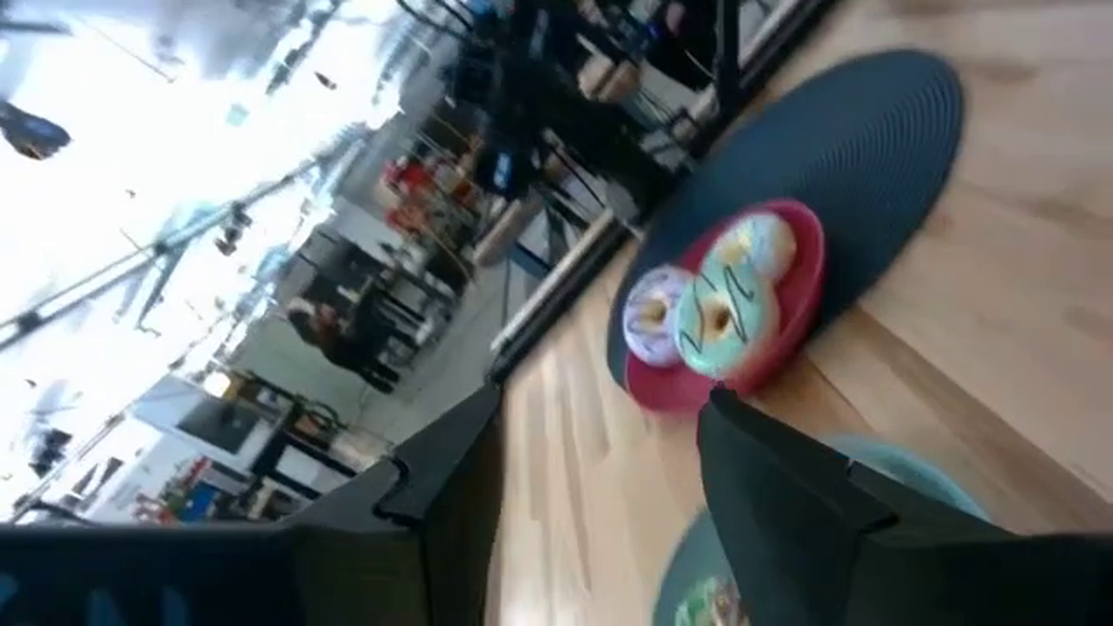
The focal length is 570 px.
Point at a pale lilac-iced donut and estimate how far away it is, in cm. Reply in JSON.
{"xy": [658, 287], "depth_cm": 49.0}
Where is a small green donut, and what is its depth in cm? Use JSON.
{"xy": [727, 312], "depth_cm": 40.4}
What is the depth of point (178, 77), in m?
4.014
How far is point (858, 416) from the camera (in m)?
0.313
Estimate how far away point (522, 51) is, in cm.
52.8
